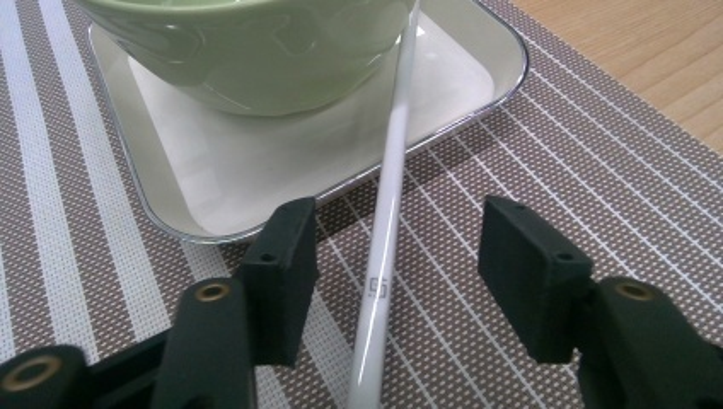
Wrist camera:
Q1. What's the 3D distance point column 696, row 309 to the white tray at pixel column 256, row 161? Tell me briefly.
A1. Roughly 155 mm.

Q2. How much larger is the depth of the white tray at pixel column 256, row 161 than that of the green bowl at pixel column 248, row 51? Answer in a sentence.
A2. It's 48 mm deeper.

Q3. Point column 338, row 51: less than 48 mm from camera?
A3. No

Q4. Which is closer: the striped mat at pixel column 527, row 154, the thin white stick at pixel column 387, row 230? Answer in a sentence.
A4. That would be the thin white stick.

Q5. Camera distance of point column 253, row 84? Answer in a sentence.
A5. The camera is 111 mm from point column 253, row 84.

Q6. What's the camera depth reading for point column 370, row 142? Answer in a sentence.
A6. I'd estimate 146 mm.

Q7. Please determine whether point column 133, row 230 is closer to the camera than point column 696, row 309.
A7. No

